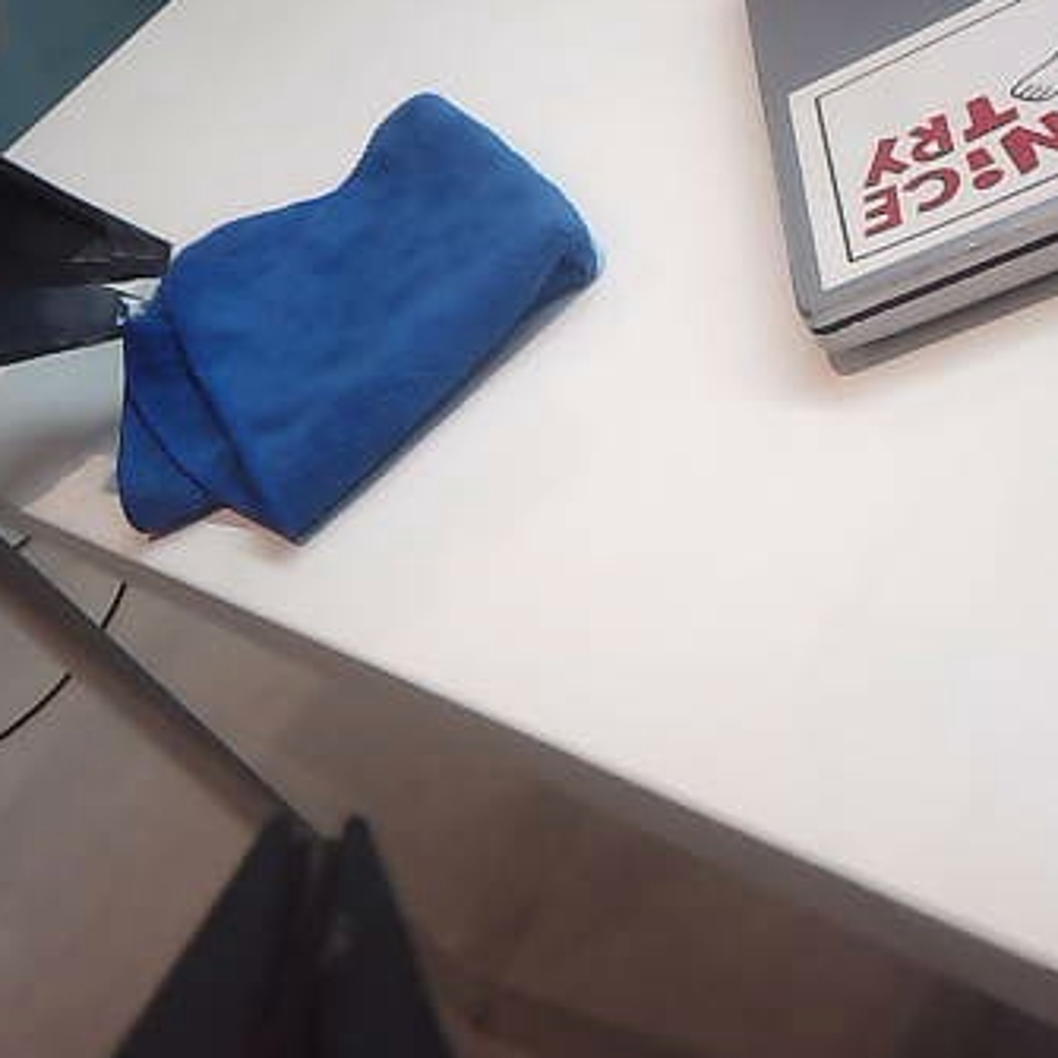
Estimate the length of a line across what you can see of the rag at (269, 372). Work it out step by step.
Physical span ≈ 17.0 cm
Edges: (123, 505), (516, 148)
Span in the image = sqrt((516 - 123)^2 + (505 - 148)^2) = 531 px
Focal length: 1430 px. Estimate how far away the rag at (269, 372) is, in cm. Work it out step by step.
Depth = focal length * physical span / span in the image = 1430 * 17.0 / 531 = 45.8 cm
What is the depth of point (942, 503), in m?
0.275
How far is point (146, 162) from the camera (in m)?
0.755
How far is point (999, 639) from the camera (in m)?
0.245
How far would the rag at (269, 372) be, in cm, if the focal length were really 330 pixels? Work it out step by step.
Depth = focal length * physical span / span in the image = 330 * 17.0 / 531 = 10.6 cm
